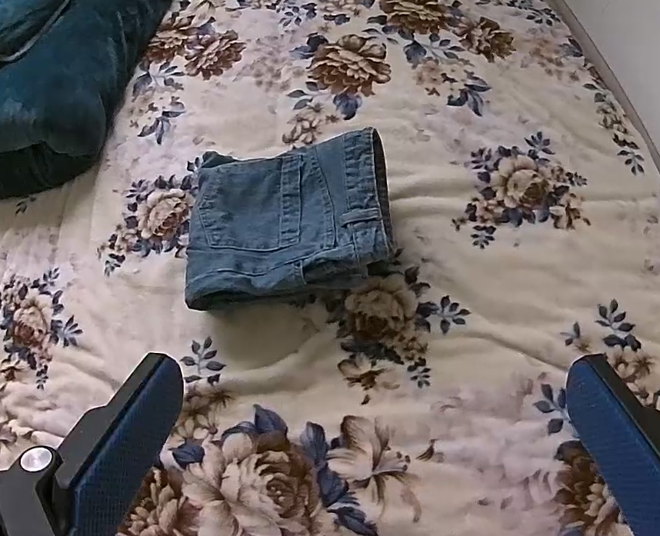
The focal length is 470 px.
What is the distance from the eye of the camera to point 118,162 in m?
0.823

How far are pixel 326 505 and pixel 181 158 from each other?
63.1 centimetres

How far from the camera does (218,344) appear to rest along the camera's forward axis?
0.661 metres

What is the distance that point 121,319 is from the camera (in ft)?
2.248

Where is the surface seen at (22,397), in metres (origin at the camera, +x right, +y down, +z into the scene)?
(-0.500, 0.220, 0.623)

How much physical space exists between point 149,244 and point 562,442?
0.706 metres

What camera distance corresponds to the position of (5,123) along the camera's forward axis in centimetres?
69.3

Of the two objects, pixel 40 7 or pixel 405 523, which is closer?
pixel 405 523

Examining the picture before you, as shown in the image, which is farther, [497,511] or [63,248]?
[63,248]

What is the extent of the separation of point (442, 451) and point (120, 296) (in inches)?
21.14

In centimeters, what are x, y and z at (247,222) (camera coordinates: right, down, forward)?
(-12.0, -6.5, 67.2)

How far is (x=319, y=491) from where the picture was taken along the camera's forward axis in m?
0.578

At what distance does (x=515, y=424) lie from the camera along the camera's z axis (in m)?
0.593

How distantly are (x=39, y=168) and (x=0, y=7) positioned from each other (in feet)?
1.424

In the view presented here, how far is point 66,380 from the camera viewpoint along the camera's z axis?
63.3 cm

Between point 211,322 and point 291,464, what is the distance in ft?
0.769

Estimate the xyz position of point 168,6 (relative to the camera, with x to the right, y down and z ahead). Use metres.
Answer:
(-0.447, -0.683, 1.057)

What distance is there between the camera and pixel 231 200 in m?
0.689

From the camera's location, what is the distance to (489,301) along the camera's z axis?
2.216ft

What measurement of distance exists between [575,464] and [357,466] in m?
0.306
